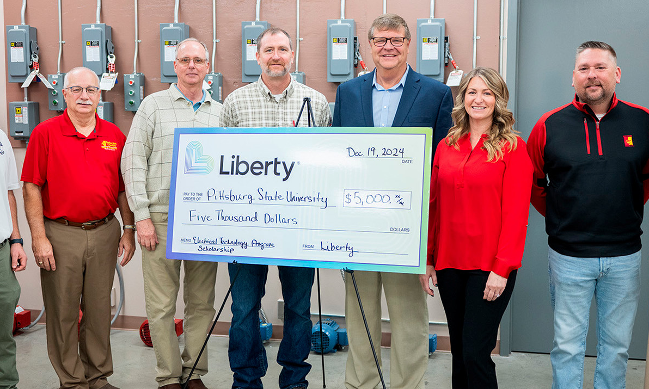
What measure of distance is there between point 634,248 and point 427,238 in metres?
0.83

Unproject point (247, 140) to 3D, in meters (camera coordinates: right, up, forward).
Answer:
(-0.34, 0.24, 2.81)

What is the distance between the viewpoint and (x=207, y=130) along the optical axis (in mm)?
2856

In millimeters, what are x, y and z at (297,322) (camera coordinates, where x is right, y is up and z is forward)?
(-131, -619, 3091)

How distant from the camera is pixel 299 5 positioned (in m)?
4.22

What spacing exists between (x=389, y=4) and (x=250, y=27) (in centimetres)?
89

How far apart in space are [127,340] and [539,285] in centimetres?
273

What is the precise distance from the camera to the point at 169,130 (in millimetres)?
3104

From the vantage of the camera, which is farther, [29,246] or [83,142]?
[29,246]

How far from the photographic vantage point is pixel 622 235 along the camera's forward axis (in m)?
2.60

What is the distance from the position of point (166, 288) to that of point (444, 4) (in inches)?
95.3

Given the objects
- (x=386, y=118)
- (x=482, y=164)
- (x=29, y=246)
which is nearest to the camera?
(x=482, y=164)

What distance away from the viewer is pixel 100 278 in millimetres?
3106

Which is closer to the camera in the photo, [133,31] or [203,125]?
[203,125]

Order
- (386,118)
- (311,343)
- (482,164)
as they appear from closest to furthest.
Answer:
(482,164) → (386,118) → (311,343)

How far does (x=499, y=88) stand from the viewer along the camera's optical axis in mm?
2547

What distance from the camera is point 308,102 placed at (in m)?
2.90

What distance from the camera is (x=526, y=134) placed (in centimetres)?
412

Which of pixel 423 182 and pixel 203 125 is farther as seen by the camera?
pixel 203 125

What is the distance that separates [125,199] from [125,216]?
0.09 m

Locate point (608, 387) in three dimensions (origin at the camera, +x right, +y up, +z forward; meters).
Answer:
(1.17, -0.80, 2.68)

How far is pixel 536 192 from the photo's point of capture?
113 inches

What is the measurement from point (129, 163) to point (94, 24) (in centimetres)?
170
